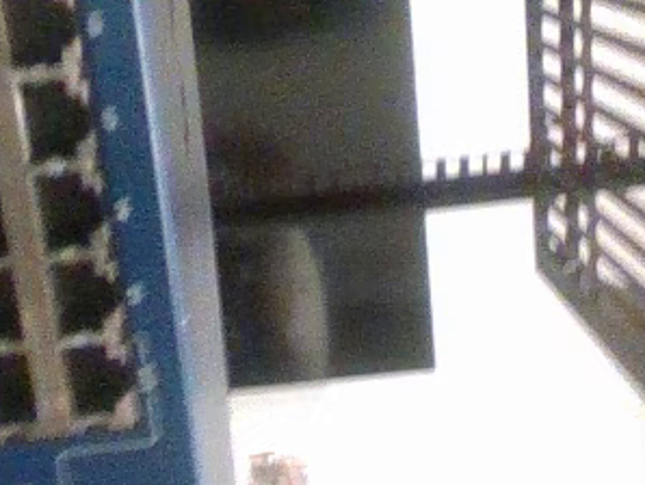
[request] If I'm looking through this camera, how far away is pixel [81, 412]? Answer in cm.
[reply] About 21.1 centimetres.
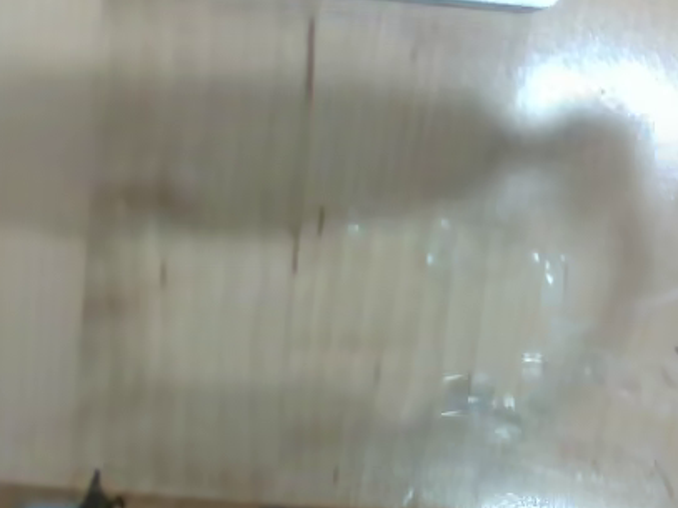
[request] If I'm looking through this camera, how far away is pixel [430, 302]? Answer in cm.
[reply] About 22.4 centimetres.
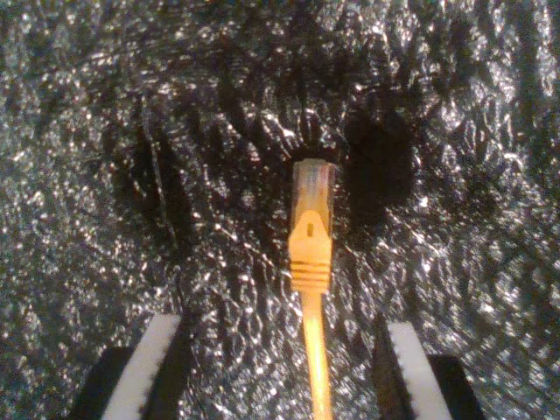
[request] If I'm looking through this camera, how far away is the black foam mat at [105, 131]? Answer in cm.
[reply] About 14.2 centimetres.
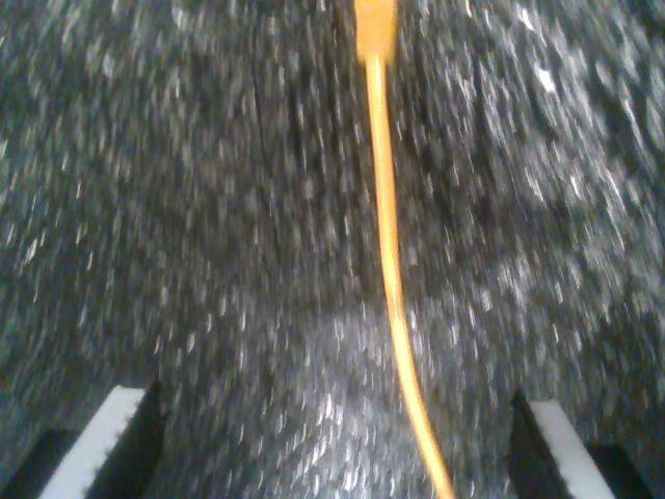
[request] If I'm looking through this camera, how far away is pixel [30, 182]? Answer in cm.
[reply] About 21.6 centimetres.
